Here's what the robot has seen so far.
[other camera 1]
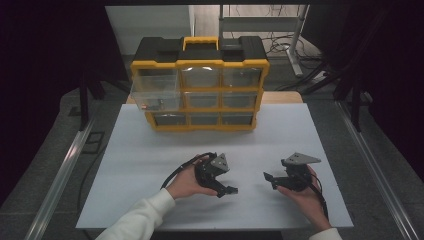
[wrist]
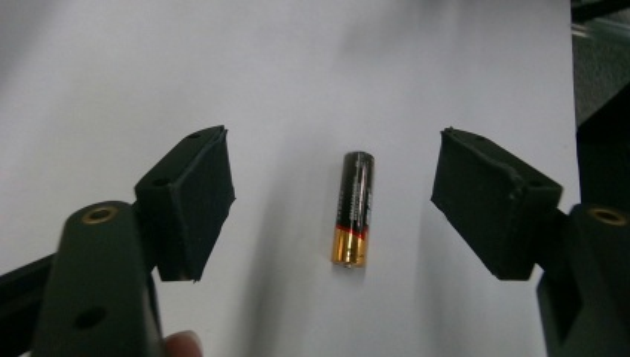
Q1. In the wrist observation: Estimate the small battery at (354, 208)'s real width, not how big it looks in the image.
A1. I'd say 1.3 cm.

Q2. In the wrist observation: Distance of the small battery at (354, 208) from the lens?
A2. Roughly 13.4 cm from the viewpoint.

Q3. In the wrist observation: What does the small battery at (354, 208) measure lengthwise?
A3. It's 4.9 cm long.

